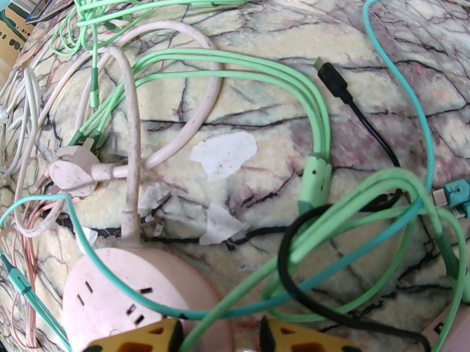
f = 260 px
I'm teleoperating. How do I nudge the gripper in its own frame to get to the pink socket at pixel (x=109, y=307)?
You'd move 59 mm left, 21 mm down and 10 mm forward.
